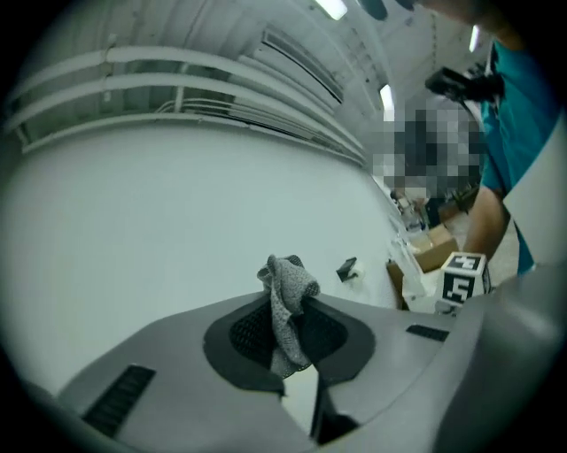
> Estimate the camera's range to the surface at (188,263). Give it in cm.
Approx. 43.0 centimeters
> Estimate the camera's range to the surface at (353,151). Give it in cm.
Approx. 246.1 centimeters
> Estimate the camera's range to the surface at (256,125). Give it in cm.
Approx. 115.6 centimeters
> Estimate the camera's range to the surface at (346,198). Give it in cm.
Approx. 162.1 centimeters
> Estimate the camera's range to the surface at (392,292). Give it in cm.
Approx. 120.8 centimeters
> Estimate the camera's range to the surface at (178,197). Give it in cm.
Approx. 51.6 centimeters
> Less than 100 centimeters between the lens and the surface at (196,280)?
Yes
